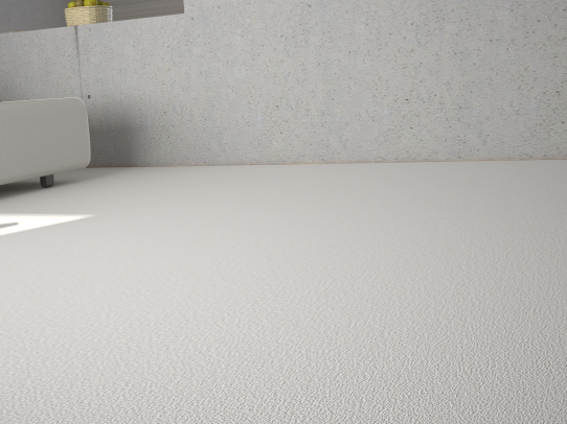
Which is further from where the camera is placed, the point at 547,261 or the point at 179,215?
the point at 179,215

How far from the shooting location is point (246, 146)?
5954 mm

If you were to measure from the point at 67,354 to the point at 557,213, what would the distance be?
6.44 feet

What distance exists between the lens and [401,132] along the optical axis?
5.41 m

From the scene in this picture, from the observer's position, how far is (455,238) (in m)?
3.17

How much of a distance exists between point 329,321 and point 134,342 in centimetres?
47

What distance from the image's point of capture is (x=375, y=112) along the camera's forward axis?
17.9 ft

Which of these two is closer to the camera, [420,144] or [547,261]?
[547,261]

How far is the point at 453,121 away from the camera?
5.24 metres

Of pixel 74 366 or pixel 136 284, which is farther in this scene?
pixel 136 284

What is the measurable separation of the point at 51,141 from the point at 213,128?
108cm

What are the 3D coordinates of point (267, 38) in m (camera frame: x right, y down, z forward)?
(-0.10, -1.09, 5.73)

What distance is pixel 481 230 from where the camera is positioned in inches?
129

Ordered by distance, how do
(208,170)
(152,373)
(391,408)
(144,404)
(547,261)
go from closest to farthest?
(391,408) → (144,404) → (152,373) → (547,261) → (208,170)

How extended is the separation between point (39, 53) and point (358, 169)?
278cm

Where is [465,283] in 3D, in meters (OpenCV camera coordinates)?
(0.50, 0.19, 2.57)

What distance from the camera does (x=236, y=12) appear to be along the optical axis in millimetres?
5808

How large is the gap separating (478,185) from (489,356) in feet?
7.88

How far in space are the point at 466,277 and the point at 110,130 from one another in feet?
14.0

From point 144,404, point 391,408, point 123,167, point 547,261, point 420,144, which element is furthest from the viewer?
point 123,167

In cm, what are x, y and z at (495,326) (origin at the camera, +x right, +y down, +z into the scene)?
(49, 26, 218)

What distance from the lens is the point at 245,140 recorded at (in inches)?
234

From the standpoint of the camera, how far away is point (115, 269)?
3139 mm
